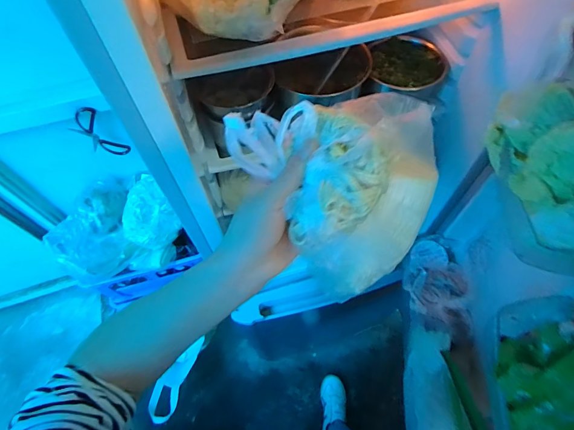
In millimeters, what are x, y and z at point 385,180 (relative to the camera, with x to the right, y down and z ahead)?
(68, -24, 248)

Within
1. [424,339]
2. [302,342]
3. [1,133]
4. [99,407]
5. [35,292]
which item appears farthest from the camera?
[35,292]

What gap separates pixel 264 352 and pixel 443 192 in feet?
3.084

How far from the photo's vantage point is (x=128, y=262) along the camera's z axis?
1059 mm

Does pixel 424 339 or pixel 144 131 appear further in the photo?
pixel 424 339

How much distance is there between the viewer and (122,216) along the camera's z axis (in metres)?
1.069

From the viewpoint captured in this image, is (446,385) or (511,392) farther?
(446,385)

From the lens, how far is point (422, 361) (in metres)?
0.575

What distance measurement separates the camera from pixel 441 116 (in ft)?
2.109

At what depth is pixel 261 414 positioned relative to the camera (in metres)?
1.319

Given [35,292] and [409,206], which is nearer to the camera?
[409,206]

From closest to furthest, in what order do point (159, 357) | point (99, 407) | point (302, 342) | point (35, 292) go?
1. point (99, 407)
2. point (159, 357)
3. point (302, 342)
4. point (35, 292)

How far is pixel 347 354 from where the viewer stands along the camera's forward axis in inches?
54.08

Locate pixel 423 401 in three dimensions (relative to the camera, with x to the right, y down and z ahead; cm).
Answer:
(21.1, 28.8, 55.7)

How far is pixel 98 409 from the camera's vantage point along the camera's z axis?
29.6 centimetres

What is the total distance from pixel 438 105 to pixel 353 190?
48.3 centimetres

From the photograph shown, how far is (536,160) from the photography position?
1.043ft

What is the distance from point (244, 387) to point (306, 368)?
0.241 meters

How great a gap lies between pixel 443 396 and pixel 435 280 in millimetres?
209

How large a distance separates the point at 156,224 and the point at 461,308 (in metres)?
0.828

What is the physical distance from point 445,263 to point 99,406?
0.616 meters

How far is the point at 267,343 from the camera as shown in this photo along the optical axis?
1.364 meters

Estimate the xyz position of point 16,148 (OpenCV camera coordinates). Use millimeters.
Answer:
(-725, -179, 970)
